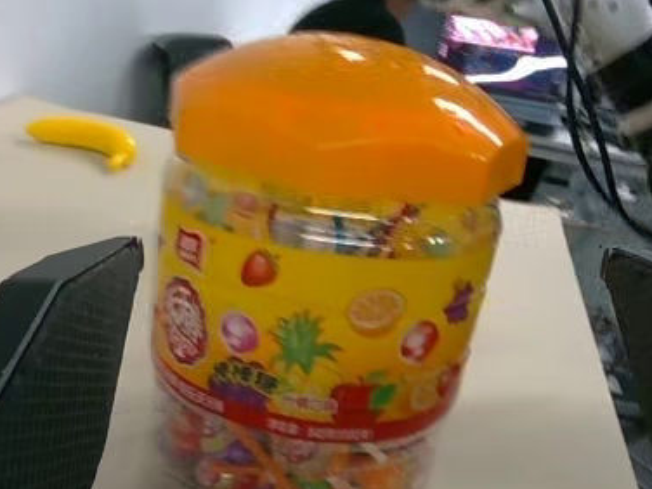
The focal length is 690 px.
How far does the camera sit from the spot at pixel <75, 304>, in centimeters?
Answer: ~7.6 centimeters
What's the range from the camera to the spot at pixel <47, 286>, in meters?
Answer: ~0.073 meters
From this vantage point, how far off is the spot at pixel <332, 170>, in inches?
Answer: ~8.1 inches
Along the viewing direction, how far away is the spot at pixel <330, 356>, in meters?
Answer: ~0.227 meters
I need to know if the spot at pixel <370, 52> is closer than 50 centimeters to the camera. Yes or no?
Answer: yes
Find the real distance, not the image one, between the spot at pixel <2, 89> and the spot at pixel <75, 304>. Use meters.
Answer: ~0.880 meters
